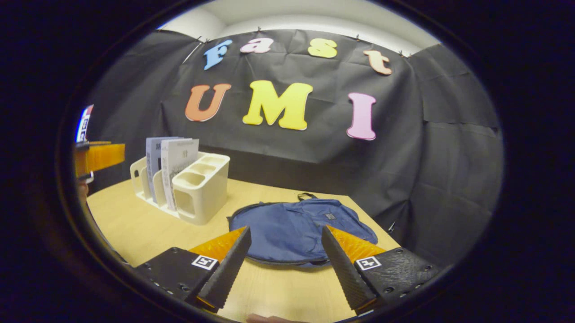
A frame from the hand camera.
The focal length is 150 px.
Q1. Is the point at x=356, y=233 nearer to the point the photo was taken from than the point at x=198, y=87? Reply YES or NO.
A1. YES

Q2. Work out how far the point at x=405, y=174 is from the camera's viewpoint.
A2. Estimated at 72 centimetres.

Q3. Could you work out the distance between the point at x=198, y=158 and the point at x=249, y=194?
A3. Just about 29 centimetres.

